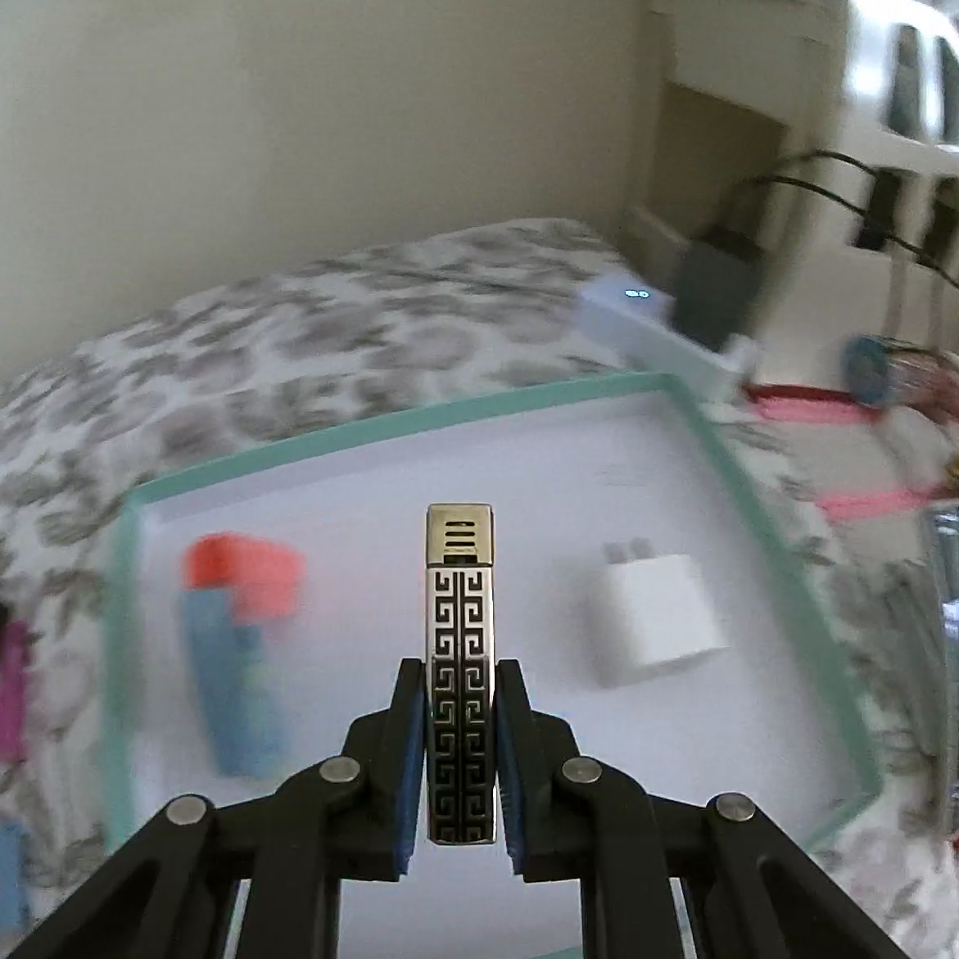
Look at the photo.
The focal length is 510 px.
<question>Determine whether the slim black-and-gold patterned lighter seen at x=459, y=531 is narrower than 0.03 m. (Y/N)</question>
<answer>Y</answer>
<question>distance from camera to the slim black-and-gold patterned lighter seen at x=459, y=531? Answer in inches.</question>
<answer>4.6</answer>
